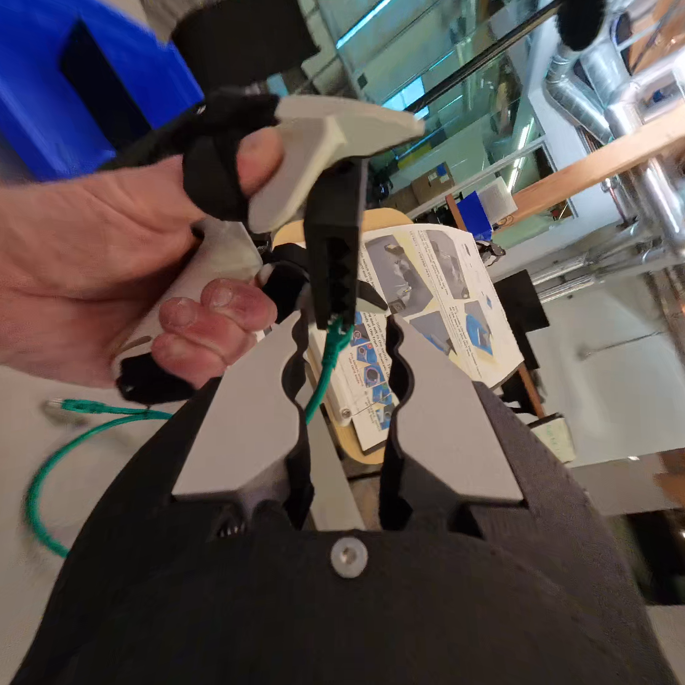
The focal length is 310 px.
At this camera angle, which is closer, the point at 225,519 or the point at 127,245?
the point at 225,519

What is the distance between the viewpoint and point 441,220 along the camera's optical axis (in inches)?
68.19

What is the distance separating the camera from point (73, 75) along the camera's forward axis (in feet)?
1.358

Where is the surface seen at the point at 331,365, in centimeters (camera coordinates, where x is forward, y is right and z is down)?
(17.2, -0.6, 1.3)

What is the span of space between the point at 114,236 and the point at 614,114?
3.378m

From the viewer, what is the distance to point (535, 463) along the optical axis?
6.8 cm

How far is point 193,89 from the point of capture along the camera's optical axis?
514 millimetres

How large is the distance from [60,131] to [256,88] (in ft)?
12.096

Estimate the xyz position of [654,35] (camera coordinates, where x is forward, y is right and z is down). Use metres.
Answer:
(2.204, 2.257, -2.217)

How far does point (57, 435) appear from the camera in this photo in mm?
274

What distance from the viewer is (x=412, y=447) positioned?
2.84 inches

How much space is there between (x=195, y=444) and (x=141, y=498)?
0.047ft

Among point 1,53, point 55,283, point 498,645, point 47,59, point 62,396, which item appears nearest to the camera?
point 498,645

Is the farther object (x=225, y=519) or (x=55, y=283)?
(x=55, y=283)

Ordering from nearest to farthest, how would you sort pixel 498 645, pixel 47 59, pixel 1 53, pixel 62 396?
pixel 498 645 < pixel 62 396 < pixel 1 53 < pixel 47 59

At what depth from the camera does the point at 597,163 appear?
211.1cm

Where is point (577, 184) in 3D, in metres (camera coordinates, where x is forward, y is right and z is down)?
(2.159, 1.667, -1.115)

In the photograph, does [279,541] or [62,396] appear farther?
[62,396]

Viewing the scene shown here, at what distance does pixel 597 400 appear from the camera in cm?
377.4

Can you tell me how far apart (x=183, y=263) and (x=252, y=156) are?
0.233 feet

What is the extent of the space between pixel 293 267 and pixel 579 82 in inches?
158.29

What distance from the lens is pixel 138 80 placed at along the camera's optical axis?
19.89 inches

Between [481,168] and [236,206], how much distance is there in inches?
217.61
